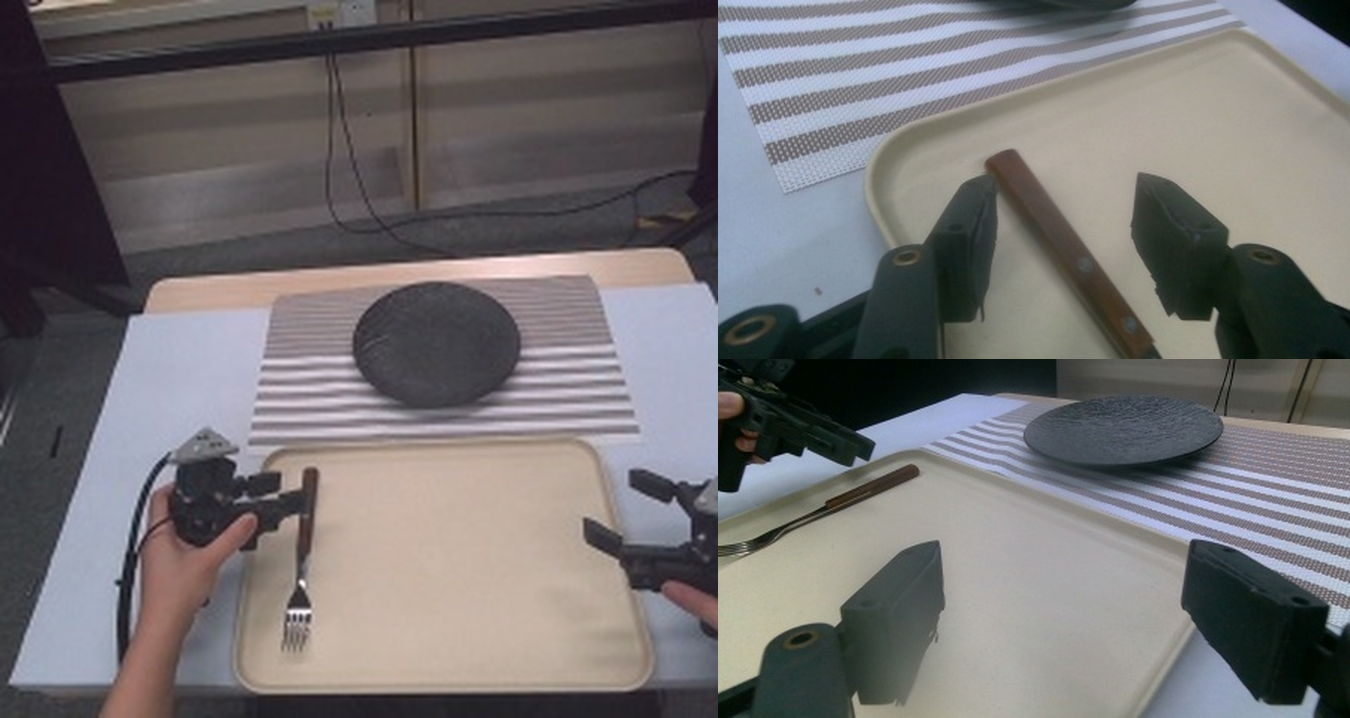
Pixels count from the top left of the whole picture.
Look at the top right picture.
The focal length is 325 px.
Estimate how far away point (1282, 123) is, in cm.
25.8
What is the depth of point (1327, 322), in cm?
5.1
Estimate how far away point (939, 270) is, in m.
0.072
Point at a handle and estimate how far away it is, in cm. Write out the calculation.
Pixel: (1068, 251)
Endpoints: (1059, 269), (1086, 249)
Apparent span = √((1086 - 1059)² + (269 - 249)²) = 34 px
Actual span ≈ 1.4 cm
Depth = focal length × actual span / apparent span = 325 × 1.4 / 34 = 13.4 cm
